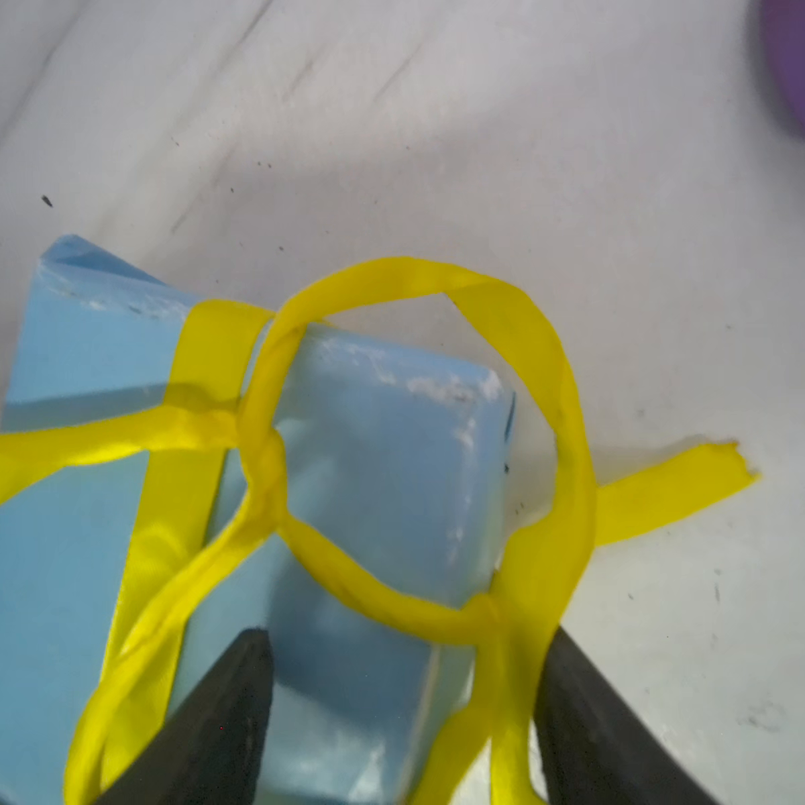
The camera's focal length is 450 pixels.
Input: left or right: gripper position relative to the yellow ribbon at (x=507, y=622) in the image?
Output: left
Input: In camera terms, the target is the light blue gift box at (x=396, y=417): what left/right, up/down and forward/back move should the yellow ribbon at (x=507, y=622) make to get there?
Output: 0.9 inches to the left, then 1.5 inches up, then 0.1 inches forward
